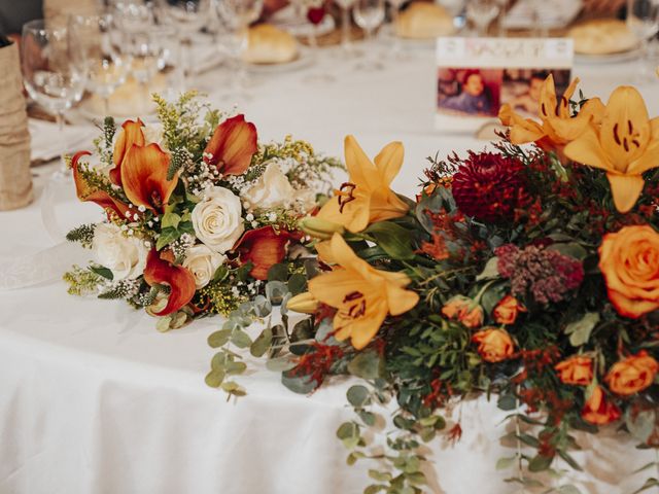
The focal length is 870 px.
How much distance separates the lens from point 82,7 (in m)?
2.19

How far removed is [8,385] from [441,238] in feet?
1.90

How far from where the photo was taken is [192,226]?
110cm

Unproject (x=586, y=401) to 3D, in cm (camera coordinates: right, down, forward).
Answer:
(24, 15, 83)

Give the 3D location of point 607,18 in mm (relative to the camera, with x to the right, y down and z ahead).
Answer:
(736, -607, 2309)

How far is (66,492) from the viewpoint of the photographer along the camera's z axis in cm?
110

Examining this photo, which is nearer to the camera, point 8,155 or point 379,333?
point 379,333

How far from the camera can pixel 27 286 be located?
123 cm

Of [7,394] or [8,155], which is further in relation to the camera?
[8,155]

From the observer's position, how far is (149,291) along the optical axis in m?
1.14

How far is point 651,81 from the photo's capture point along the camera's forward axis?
2.11 m

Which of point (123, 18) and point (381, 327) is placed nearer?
point (381, 327)

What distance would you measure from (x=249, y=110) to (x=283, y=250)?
0.92 metres

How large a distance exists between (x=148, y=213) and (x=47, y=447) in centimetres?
32

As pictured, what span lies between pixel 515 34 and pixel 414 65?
37 cm

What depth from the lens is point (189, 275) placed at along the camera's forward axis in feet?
3.57

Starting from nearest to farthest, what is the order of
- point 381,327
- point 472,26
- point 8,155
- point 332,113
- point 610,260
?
point 610,260, point 381,327, point 8,155, point 332,113, point 472,26

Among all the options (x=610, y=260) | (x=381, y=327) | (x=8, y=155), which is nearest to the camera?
(x=610, y=260)

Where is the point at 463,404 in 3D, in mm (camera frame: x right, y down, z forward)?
(143, 168, 928)

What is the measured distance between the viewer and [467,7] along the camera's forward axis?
7.93 ft

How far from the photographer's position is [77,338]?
3.60 ft

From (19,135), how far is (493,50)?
3.00ft

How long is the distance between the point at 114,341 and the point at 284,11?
6.26 ft
